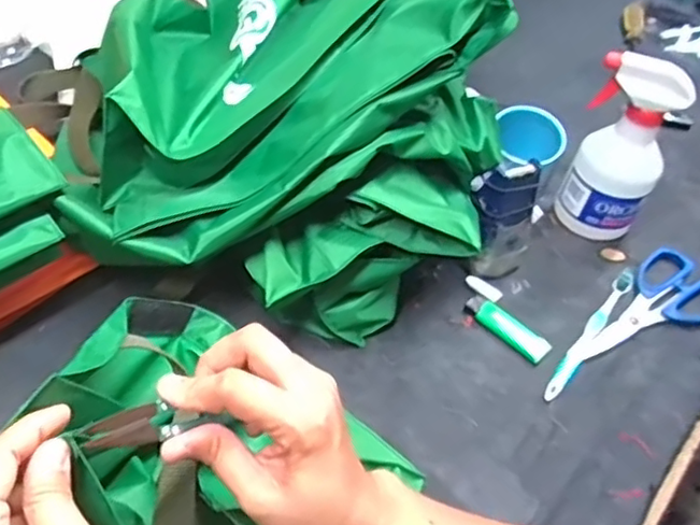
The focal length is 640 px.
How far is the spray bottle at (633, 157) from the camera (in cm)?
62.5
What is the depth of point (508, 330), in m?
0.580
